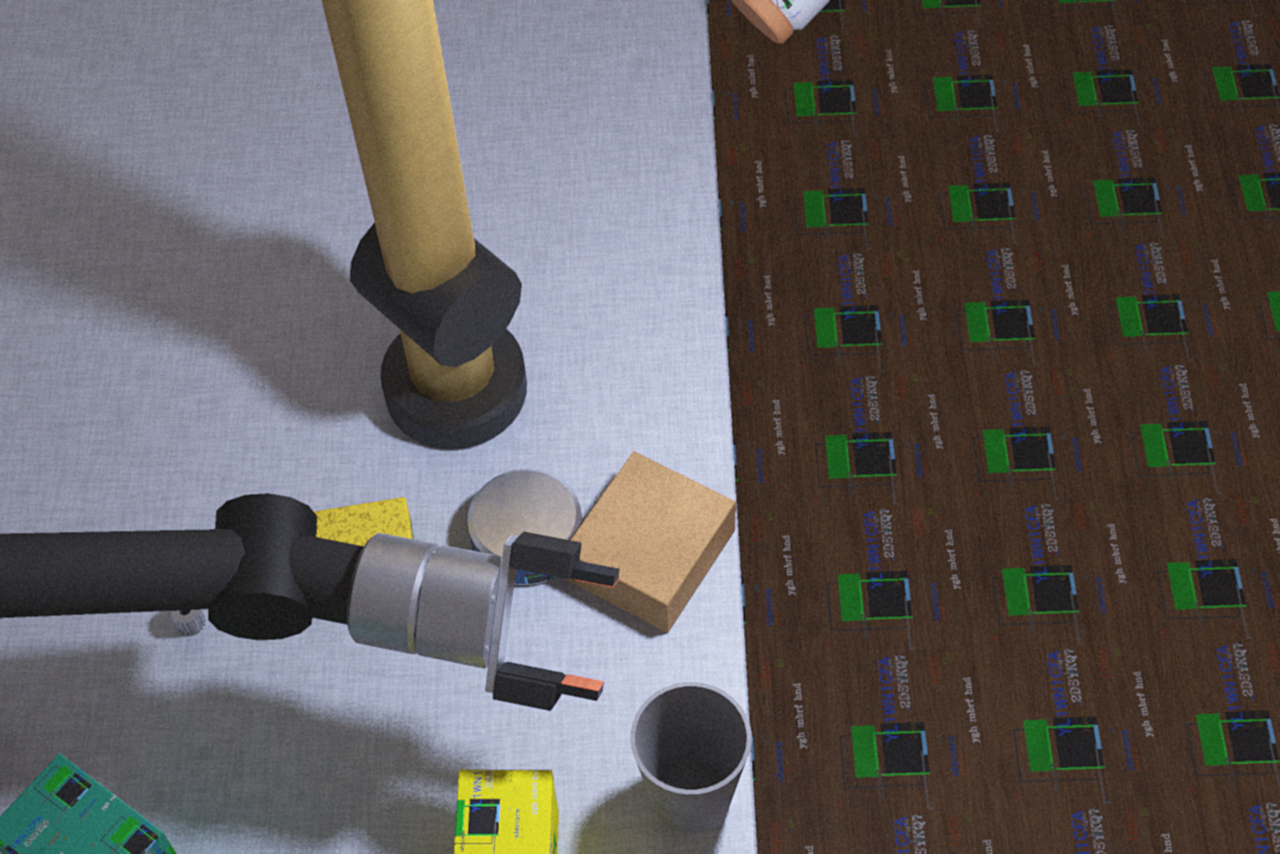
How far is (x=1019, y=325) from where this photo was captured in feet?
8.389

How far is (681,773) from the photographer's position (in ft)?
4.528

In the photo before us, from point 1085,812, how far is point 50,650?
1225 mm

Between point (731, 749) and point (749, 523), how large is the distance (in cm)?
107.7

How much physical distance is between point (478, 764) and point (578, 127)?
59.3 cm

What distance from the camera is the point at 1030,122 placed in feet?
8.996

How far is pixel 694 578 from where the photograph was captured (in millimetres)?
1440

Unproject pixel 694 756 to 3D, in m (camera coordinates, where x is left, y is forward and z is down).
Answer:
(-0.038, 1.381, 0.231)

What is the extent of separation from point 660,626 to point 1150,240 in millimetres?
1416

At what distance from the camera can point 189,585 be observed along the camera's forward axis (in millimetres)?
1245

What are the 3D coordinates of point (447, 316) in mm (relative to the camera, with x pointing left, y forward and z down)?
(136, 1390, -78)

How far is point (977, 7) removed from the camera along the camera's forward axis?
112.68 inches

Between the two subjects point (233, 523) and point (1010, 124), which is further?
point (1010, 124)

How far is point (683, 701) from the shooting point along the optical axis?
4.344ft

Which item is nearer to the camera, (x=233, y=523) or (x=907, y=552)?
(x=233, y=523)

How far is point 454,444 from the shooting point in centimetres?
152.4

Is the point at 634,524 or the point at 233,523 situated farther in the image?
the point at 634,524
